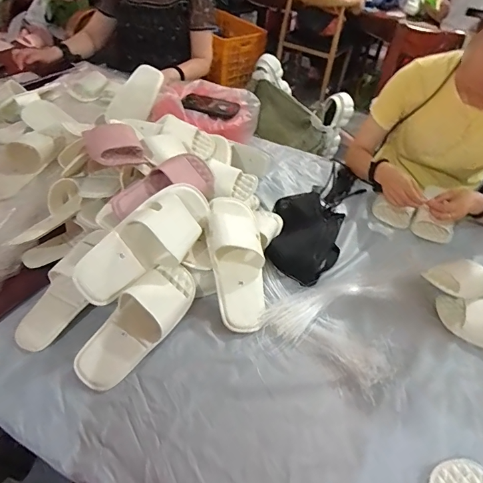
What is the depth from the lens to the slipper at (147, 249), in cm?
69.8
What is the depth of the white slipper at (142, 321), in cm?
65.5
